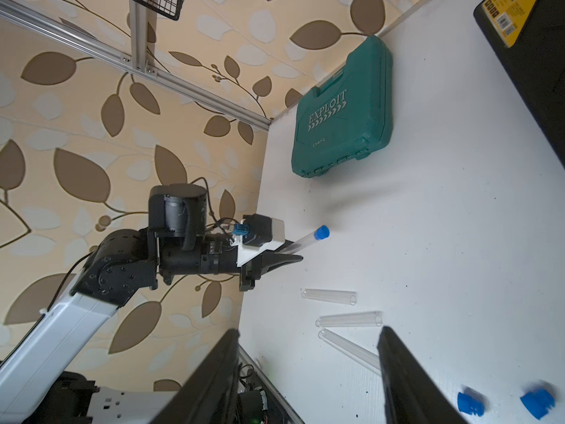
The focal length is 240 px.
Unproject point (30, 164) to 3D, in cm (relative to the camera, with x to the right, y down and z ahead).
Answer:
(-60.1, -10.7, 62.5)

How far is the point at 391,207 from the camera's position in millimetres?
358

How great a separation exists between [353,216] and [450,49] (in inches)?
10.74

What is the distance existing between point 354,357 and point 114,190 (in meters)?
0.720

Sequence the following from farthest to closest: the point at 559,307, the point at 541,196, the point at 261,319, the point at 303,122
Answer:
the point at 261,319, the point at 303,122, the point at 541,196, the point at 559,307

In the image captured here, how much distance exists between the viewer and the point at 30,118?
62.7 cm

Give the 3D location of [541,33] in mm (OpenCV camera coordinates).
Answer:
(258, -166, 210)

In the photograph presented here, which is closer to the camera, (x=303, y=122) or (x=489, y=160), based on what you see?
(x=489, y=160)

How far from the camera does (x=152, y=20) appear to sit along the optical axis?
22.11 inches

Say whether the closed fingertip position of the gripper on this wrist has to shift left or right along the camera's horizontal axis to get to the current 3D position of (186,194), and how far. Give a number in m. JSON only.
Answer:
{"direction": "left", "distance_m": 0.142}

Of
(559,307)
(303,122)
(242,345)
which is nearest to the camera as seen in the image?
(559,307)

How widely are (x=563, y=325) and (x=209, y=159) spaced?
2.799ft

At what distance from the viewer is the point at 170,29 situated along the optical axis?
552mm

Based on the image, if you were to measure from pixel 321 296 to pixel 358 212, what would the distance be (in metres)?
0.171

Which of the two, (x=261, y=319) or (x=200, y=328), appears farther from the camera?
(x=200, y=328)

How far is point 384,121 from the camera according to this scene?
1.212 feet

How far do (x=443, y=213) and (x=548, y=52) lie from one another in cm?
17.7

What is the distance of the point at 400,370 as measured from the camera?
2.78 inches

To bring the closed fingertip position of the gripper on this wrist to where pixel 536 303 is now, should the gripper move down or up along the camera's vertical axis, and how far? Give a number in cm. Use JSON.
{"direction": "down", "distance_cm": 3.2}

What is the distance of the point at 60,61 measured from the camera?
657 millimetres

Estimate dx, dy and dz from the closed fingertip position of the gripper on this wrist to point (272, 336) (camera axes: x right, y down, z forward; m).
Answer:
(-0.030, 0.235, 0.494)

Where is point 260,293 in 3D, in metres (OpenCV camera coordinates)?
(-0.060, 0.216, 0.687)

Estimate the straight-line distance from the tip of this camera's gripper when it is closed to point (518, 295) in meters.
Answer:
0.257

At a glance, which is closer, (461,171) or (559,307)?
(559,307)

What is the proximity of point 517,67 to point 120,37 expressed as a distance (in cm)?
83.5

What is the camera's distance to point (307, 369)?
0.461 metres

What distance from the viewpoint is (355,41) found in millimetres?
483
